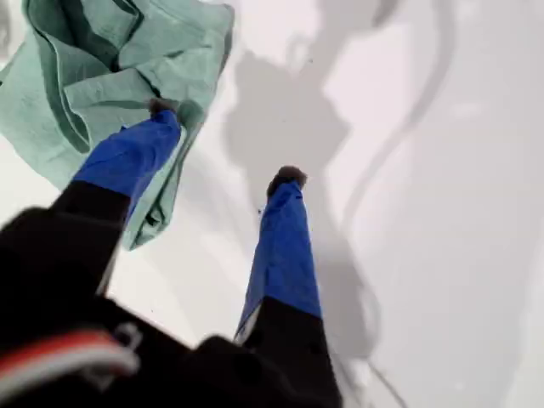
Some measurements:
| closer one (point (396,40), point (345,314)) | point (396,40) |
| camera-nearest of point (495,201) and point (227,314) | point (495,201) |
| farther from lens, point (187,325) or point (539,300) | point (187,325) |
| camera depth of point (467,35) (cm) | 22.1 |
